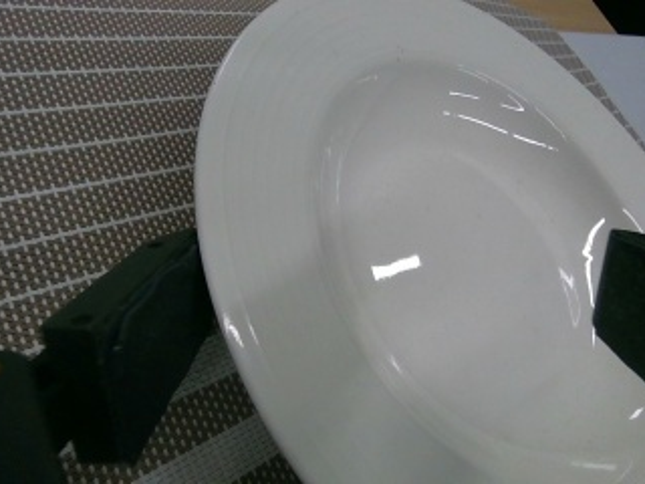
Input: Which of the plate at (434, 251) and the spot at pixel (45, 176) is the camera farther from?
1: the plate at (434, 251) 2: the spot at pixel (45, 176)
Output: 1
Input: Find the depth of the placemat at (51, 130).
1: 2.7 centimetres 2: 27.1 centimetres 3: 12.6 centimetres 4: 5.8 centimetres
Output: 3
Input: the depth at the spot at pixel (220, 29)?
1: 17.0 centimetres 2: 35.3 centimetres
Output: 1
Input: The spot at pixel (422, 41) is how far from the camera?
1: 16.6 centimetres 2: 10.8 centimetres 3: 4.6 centimetres 4: 7.1 centimetres
Output: 1
Input: Range to the spot at pixel (186, 446)?
1: 10.4 centimetres 2: 18.2 centimetres
Output: 1
Input: Compared to the spot at pixel (323, 172), how much farther from the lens is the spot at pixel (579, 228)?
1: 5.6 centimetres 2: 12.2 centimetres
Output: 1
Input: Please estimate how far the plate at (434, 251) lies from the placemat at (51, 130).
1: 59.1 centimetres 2: 5.6 centimetres 3: 12.3 centimetres 4: 27.0 centimetres
Output: 3
